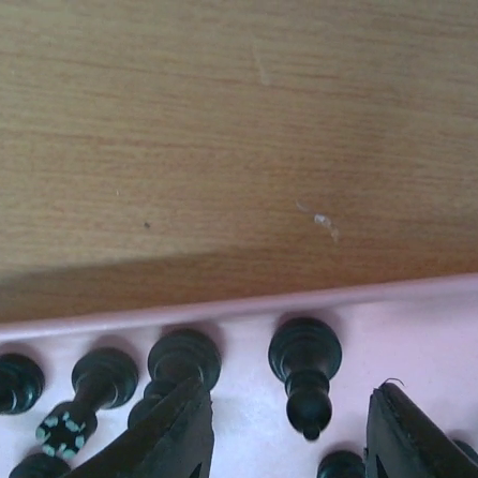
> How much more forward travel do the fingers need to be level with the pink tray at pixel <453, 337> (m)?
0.023 metres or so.
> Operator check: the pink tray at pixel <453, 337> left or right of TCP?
Right.
